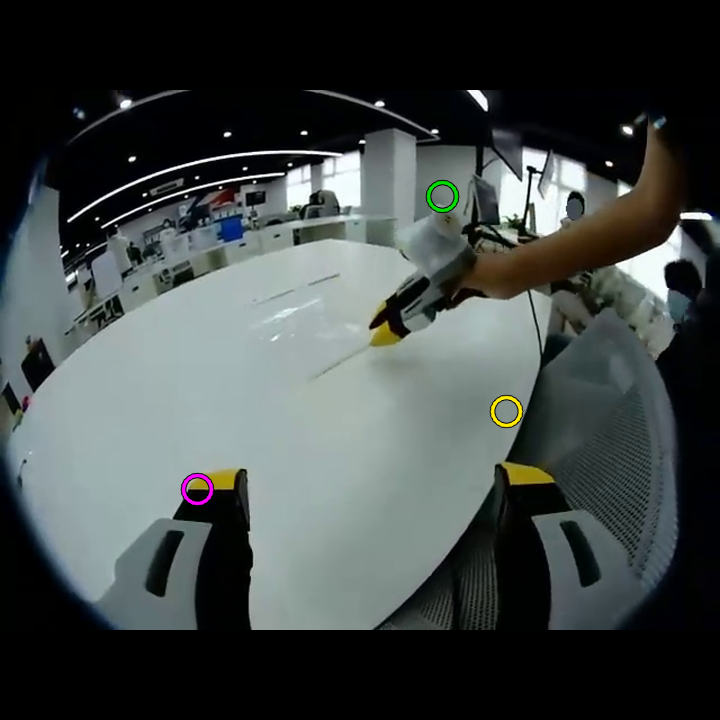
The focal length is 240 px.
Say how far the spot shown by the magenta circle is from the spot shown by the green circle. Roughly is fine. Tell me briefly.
That's roughly 503cm.
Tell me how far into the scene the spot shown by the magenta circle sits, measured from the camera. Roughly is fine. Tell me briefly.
It's about 7cm away.
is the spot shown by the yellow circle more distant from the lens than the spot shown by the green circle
no
